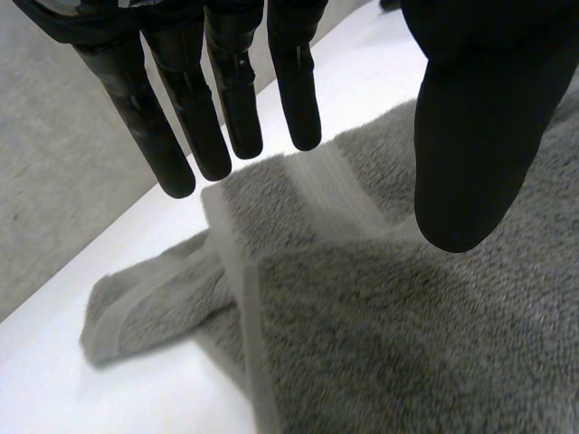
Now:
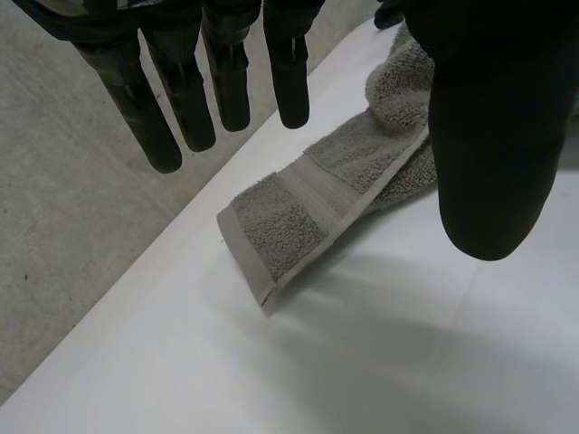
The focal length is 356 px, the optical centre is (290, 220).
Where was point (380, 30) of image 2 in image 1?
[385, 11]
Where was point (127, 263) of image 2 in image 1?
[114, 215]
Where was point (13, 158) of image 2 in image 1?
[7, 99]
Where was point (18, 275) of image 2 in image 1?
[7, 215]
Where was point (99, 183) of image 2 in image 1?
[92, 134]
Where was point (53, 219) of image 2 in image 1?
[45, 164]
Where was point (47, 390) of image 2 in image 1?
[32, 323]
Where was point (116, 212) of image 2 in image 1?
[107, 164]
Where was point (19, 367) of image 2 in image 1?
[4, 302]
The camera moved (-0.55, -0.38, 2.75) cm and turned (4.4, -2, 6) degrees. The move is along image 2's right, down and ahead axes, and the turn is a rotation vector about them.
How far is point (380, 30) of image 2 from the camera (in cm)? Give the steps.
Match in image 1: (385, 11)
Lens distortion: small
With the camera's turn undone = (385, 11) rotated by (-4.4, 2, -6) degrees = (374, 36)
Shift in x = 374 - 380 = -6 px, too small to triangulate
Estimated depth ≈ 67.1 cm
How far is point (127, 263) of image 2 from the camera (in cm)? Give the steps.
Match in image 1: (114, 215)
Lens distortion: small
With the camera's turn undone = (114, 215) rotated by (-4.4, 2, -6) degrees = (130, 260)
Shift in x = 130 - 127 = 3 px, too small to triangulate
Estimated depth ≈ 58.6 cm
